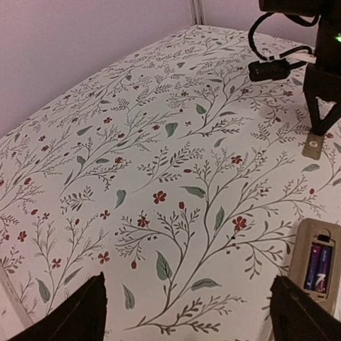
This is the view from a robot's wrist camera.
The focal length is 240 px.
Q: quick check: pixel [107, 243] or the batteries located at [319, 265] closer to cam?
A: the batteries located at [319, 265]
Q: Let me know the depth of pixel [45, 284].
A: about 22.9 cm
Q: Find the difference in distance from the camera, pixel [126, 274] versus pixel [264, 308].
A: about 4.9 cm
